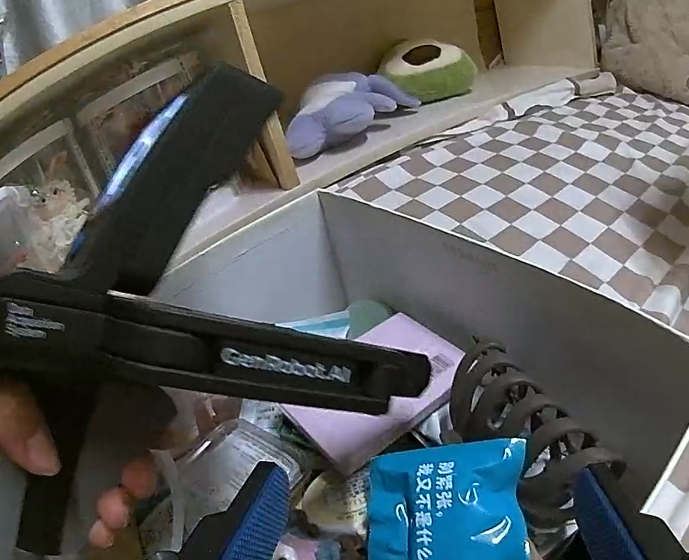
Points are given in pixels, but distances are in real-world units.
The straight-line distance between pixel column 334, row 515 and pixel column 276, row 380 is 95 mm.
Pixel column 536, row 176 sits 504 mm from the camera.
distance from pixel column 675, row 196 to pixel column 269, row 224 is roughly 427 mm
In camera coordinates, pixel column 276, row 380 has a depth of 122 mm.
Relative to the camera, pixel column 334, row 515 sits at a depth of 181 mm.
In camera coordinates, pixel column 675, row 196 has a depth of 410 mm.
